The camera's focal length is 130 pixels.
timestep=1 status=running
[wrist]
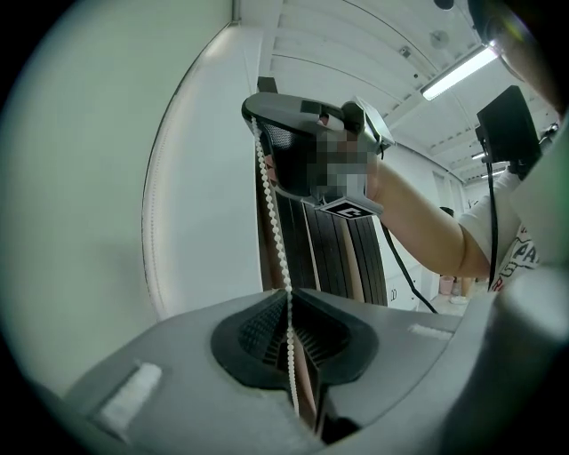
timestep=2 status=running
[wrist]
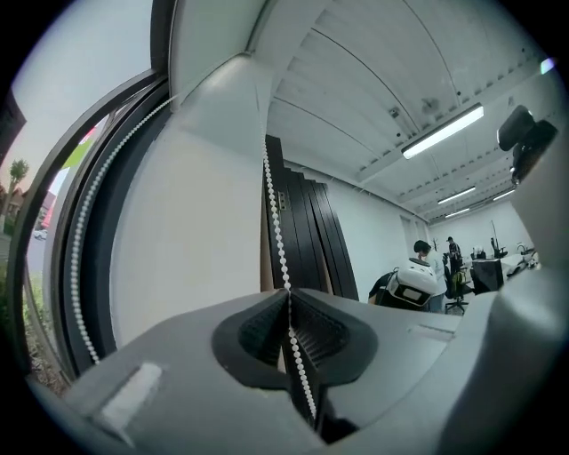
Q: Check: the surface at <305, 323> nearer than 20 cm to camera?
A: yes
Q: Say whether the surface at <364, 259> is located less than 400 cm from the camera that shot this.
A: yes
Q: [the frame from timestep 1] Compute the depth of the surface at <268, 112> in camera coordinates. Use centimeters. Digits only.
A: 10.9
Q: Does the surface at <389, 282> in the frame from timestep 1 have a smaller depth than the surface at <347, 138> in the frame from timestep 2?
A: yes
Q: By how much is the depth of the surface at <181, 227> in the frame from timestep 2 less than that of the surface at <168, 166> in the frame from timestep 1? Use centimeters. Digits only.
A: 4.5
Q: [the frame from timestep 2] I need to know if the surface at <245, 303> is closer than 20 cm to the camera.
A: yes
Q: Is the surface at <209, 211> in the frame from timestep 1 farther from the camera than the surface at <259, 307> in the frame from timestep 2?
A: yes
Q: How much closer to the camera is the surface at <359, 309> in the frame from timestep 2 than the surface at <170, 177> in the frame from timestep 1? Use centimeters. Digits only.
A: 15.9
